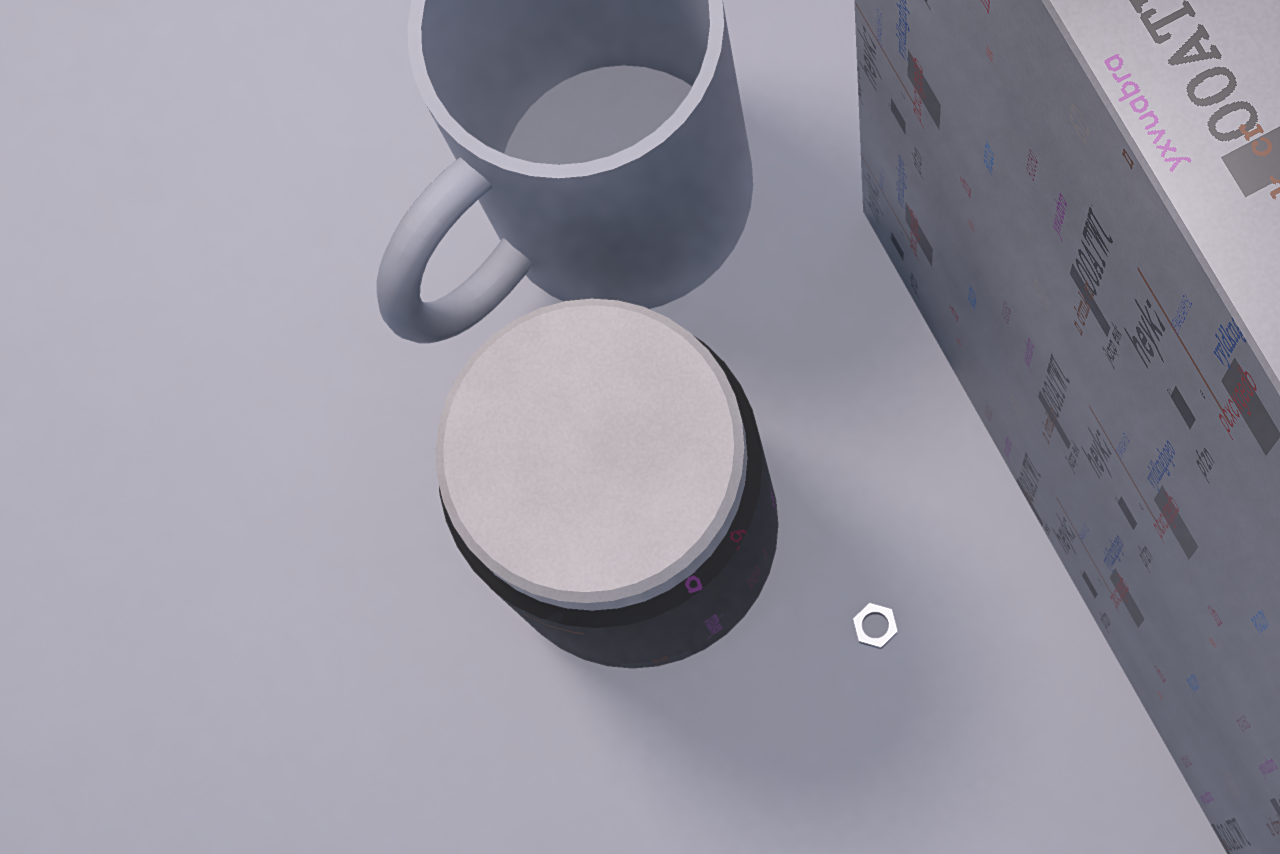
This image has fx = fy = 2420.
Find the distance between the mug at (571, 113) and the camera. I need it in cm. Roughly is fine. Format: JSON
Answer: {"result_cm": 63}
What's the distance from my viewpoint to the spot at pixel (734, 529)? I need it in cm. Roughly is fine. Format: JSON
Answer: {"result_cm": 52}
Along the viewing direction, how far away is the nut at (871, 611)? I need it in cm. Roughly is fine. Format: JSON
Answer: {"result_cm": 59}
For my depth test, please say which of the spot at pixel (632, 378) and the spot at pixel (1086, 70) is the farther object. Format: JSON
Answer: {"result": "spot at pixel (632, 378)"}
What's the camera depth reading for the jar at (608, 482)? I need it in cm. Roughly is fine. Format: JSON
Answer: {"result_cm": 51}
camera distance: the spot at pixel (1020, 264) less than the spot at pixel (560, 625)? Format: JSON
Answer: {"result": true}
